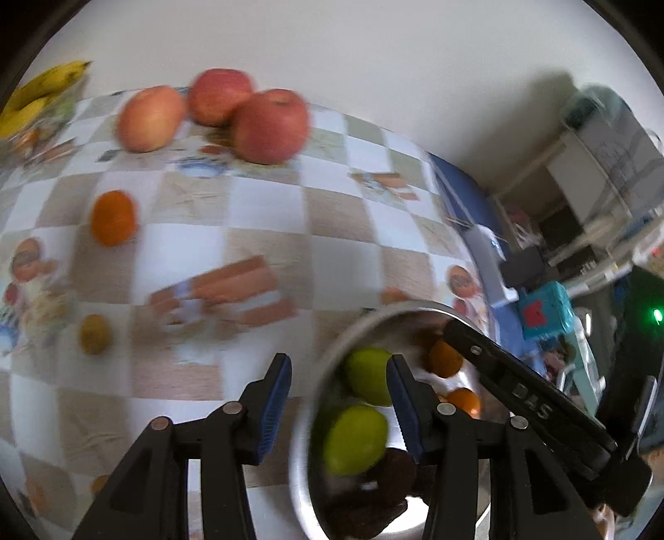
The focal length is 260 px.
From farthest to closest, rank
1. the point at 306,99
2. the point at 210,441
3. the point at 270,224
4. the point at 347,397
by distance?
the point at 306,99
the point at 270,224
the point at 347,397
the point at 210,441

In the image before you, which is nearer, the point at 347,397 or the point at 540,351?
the point at 347,397

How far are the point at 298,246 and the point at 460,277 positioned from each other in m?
0.191

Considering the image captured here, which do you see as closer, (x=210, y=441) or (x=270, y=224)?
(x=210, y=441)

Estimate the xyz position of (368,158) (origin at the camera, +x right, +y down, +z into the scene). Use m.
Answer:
(0.043, -0.179, 0.305)

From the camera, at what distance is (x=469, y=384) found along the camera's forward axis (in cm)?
22.8

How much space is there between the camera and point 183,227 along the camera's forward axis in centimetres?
16.3

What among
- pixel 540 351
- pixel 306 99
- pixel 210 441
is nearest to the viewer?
pixel 210 441

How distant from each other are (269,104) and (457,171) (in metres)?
0.419

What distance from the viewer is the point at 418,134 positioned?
37.8 centimetres

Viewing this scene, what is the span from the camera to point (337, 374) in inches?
6.30

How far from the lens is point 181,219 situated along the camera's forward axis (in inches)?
6.45

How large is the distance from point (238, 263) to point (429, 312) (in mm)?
156

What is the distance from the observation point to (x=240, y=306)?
166mm

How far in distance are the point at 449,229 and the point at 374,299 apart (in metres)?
0.182

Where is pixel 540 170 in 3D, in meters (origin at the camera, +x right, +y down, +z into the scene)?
(0.471, -0.281, 0.397)

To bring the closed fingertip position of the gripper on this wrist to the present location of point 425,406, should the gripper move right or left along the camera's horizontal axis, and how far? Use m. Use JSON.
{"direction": "right", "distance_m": 0.031}

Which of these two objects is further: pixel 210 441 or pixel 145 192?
pixel 145 192

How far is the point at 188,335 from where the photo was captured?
0.145 metres

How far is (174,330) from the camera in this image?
142 millimetres

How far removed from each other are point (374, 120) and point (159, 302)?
0.400 meters

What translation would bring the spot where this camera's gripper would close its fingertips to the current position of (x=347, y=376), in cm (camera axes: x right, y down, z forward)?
(0.8, 2.2, 3.4)

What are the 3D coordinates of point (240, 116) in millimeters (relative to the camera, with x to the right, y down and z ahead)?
(-88, -163, 183)

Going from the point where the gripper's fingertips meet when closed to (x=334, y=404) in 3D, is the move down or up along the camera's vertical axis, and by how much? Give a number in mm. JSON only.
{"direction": "down", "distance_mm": 40}

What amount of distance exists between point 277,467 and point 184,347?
10.0 cm

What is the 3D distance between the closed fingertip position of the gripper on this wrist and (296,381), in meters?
0.052

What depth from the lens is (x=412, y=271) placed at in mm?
243
